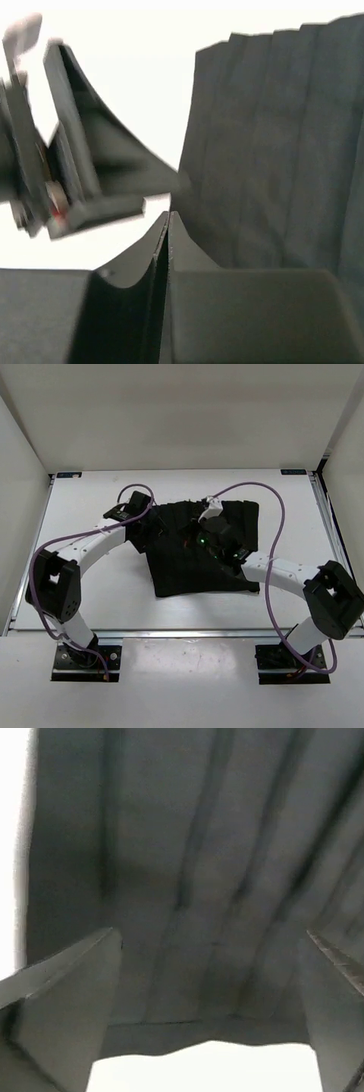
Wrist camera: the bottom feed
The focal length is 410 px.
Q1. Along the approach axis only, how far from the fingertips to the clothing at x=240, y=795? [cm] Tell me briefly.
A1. The approach-axis offset between the TCP and the clothing at x=240, y=795 is 10.8 cm.

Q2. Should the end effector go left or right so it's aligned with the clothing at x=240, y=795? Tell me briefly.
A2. The lateral correction needed for the clothing at x=240, y=795 is to the right.

